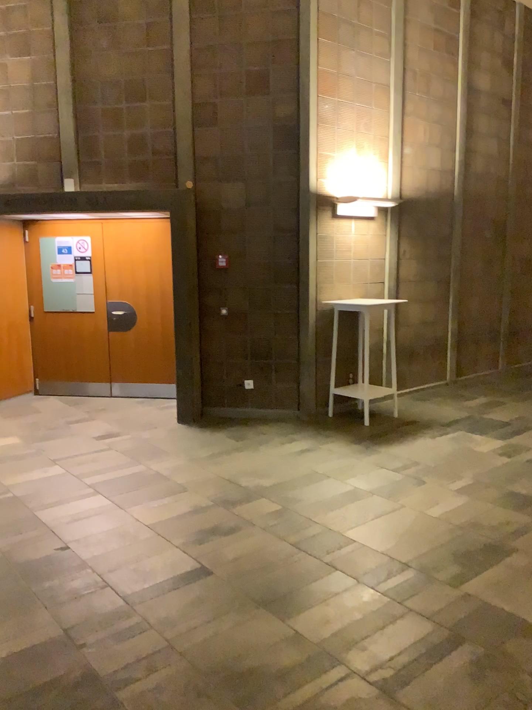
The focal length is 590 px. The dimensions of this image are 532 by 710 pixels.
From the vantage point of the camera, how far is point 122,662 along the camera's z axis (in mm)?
2279

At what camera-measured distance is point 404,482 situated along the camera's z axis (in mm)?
4133

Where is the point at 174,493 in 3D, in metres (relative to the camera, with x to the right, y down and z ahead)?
(-0.61, 0.98, 3.95)

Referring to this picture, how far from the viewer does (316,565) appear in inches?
118

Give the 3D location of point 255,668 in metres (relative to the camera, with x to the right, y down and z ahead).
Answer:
(-0.04, 1.22, 2.25)

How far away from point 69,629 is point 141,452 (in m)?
2.38

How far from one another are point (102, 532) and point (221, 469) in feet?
4.04

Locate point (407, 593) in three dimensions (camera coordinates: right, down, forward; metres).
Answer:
(0.66, 1.14, 2.74)

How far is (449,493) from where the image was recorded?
391 centimetres

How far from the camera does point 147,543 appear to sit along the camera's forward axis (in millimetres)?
3246

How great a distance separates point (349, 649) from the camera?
2350 mm

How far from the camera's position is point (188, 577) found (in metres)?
2.91

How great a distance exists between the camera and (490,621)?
8.30 ft

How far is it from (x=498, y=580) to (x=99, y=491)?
253cm

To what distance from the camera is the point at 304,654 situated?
7.61ft
